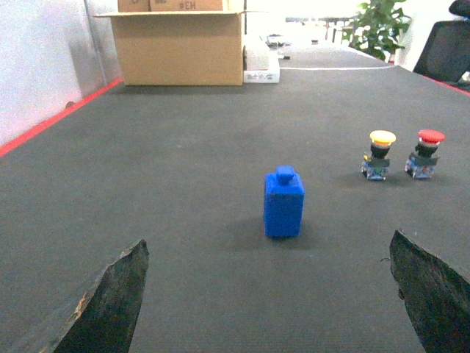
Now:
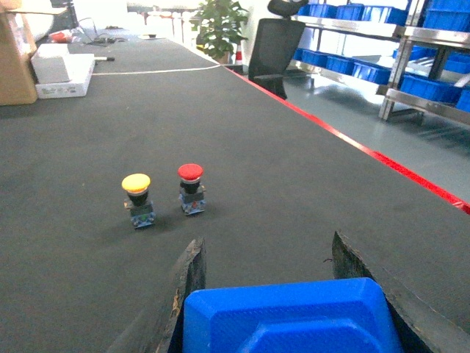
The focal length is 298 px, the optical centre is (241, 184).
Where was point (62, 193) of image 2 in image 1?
[293, 146]
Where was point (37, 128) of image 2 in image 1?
[252, 102]
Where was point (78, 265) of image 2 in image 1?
[330, 195]
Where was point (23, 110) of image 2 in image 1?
[235, 89]
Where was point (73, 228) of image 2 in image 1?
[313, 170]
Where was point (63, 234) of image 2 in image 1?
[308, 173]
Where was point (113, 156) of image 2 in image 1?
[322, 127]
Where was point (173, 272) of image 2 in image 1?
on the gripper
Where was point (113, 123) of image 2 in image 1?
[311, 103]
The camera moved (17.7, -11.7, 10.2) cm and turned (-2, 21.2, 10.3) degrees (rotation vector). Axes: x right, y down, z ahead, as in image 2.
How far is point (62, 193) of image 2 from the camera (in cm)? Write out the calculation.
Same point in image 1: (293, 146)
Lens distortion: small
Corrected for the turn = (293, 146) rotated by (2, -21.2, -10.3) degrees = (173, 136)
Disparity in x = 173 − 62 = 111 px
Pixels from centre = 173 − 241 = -68 px
Depth = (focal length × move right − pixels from centre × move ahead) ÷ disparity = (298 × 17.7 − (-68) × 10.2) ÷ 111 = (5274.6 − (-693.6)) ÷ 111 = 5968.2 ÷ 111 = 53.8 cm
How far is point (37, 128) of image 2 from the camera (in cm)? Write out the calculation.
Same point in image 1: (252, 102)
Lens distortion: small
Corrected for the turn = (252, 102) rotated by (2, -21.2, -10.3) degrees = (120, 94)
Disparity in x = 120 − 37 = 83 px
Pixels from centre = 120 − 241 = -121 px
Depth = (focal length × move right − pixels from centre × move ahead) ÷ disparity = (298 × 17.7 − (-121) × 10.2) ÷ 83 = (5274.6 − (-1234.2)) ÷ 83 = 6508.8 ÷ 83 = 78.4 cm
